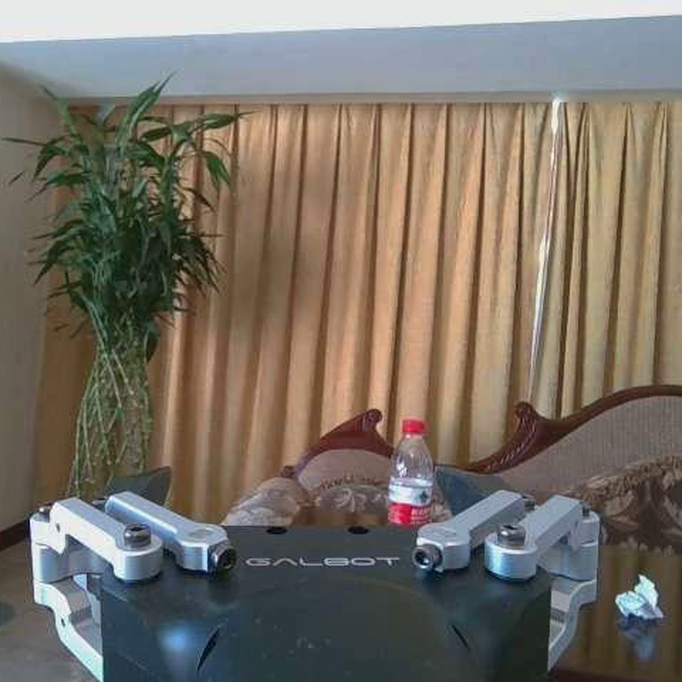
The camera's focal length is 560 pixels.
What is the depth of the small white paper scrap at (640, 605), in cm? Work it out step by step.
True span: about 4.4 cm
Opposite edges: (630, 614), (657, 591)
Span in the image = sqrt((657 - 630)^2 + (614 - 591)^2) = 35 px
Distance from the camera = focal length * true span / span in the image = 560 * 4.4 / 35 = 70.4 cm
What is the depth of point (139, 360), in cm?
229.9
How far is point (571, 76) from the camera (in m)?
2.293
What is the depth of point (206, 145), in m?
2.911
